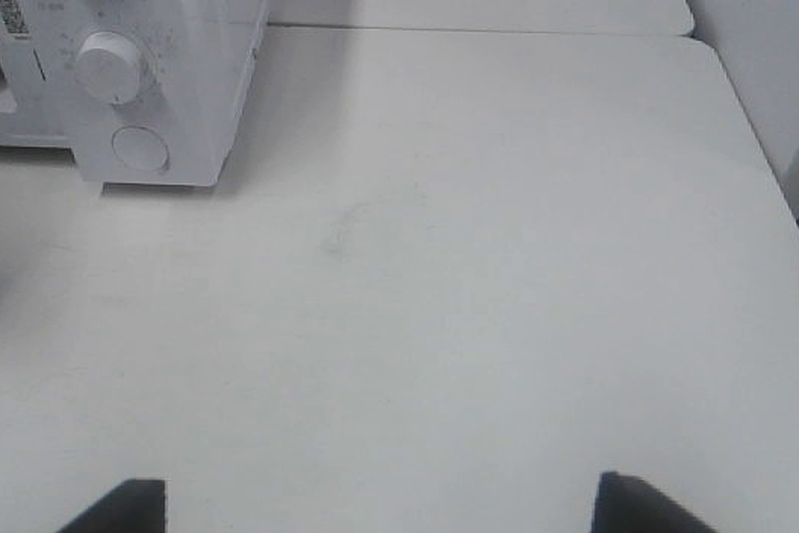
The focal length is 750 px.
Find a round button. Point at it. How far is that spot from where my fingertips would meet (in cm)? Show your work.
Where the fingertips would meet: at (380, 531), depth ≈ 12.0 cm
Round button: at (111, 67), depth ≈ 43.1 cm
Forward = object depth − fingertip depth = 43.1 − 12.0 = 31.1 cm
Right of the fingertips ≈ -15.2 cm
Down from the fingertips ≈ -18.3 cm
Distance = √(forward² + right² + down²) = √(31.1² + (-15.2)² + (-18.3)²) = 39.2 cm
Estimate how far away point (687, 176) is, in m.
0.556
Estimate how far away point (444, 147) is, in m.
0.574
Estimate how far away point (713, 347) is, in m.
0.451
